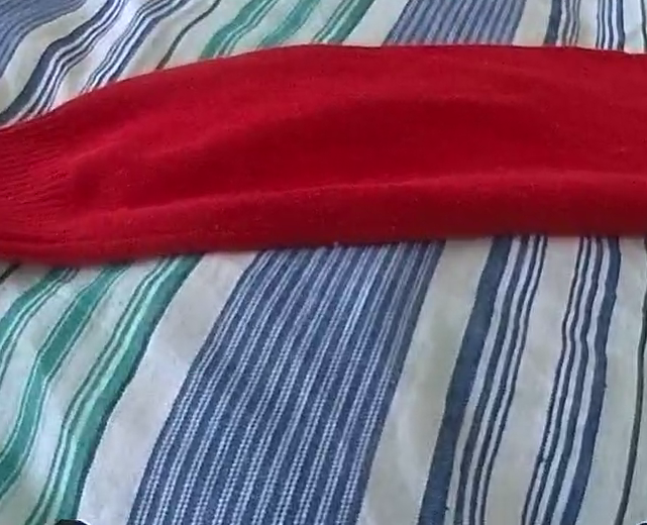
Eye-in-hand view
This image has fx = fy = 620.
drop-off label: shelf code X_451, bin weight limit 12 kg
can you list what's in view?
a red knitted garment, striped fabric
Which of the point at x=75, y=38 and the point at x=521, y=168 is at the greater distance from the camera? Answer in a sentence.
It's the point at x=75, y=38.
How far from the camera would you say the point at x=226, y=190 is in m? A rough figure will do. Tell me briefly.
0.19 metres, roughly.
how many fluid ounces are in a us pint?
16 fluid ounces
Is the point at x=233, y=436 nearer to the point the photo was taken from than the point at x=483, y=302?
Yes
Is it the point at x=630, y=61 or the striped bedspread at x=265, y=447 that's closer to the camera? Answer in a sentence.
It's the striped bedspread at x=265, y=447.
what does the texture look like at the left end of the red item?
it has a ribbed knit texture, like a cuff.
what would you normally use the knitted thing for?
wearing to keep warm
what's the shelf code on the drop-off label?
the shelf code is X_451.
